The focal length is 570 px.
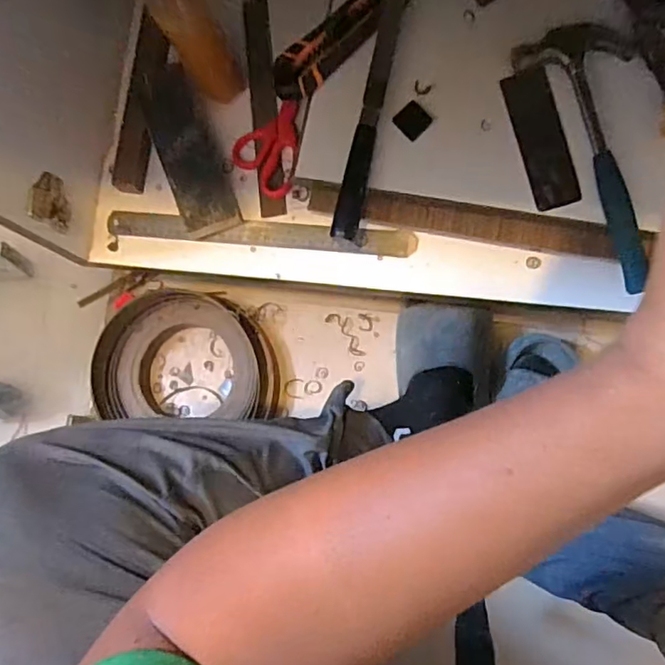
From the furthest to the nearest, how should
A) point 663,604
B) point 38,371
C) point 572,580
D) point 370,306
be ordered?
1. point 38,371
2. point 370,306
3. point 572,580
4. point 663,604

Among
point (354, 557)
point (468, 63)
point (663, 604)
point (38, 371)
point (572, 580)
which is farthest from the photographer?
point (38, 371)

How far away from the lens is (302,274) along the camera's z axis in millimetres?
631

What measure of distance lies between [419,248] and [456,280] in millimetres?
51

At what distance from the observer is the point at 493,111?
57.0 centimetres

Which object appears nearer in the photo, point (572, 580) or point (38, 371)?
point (572, 580)

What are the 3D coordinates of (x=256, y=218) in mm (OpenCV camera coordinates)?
(-80, -118, 639)

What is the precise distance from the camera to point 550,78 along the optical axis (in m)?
0.55

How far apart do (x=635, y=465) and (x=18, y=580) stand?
0.41 meters

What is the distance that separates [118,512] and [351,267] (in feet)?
1.10

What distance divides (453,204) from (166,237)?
1.037ft

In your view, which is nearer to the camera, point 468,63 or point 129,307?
point 468,63

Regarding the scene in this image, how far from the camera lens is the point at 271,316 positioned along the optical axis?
0.78 metres

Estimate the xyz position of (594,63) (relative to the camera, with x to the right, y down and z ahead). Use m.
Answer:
(0.238, -0.240, 0.536)

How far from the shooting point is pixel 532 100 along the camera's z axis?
560 millimetres

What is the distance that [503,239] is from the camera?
577 millimetres

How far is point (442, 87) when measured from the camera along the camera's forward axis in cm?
58.3

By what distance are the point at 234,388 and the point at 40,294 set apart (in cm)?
34.2

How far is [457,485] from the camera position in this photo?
0.19m

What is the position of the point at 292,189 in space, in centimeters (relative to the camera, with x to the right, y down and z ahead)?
(-4.1, -14.9, 63.9)

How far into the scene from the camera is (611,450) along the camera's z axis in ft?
0.56

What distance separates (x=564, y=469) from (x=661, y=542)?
1.314 ft

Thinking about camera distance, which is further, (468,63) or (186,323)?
(186,323)
